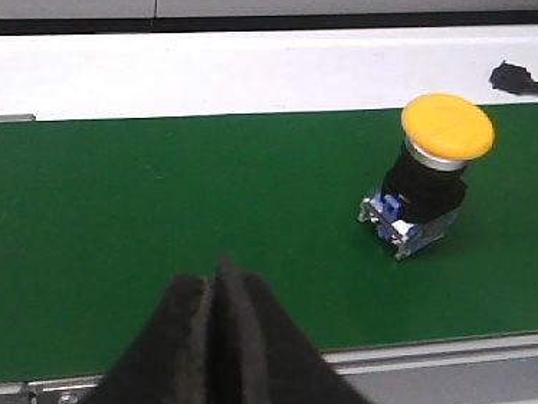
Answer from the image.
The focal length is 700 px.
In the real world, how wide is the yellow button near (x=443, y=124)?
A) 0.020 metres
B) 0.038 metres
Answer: B)
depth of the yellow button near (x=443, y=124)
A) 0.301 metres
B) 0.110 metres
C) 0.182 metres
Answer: A)
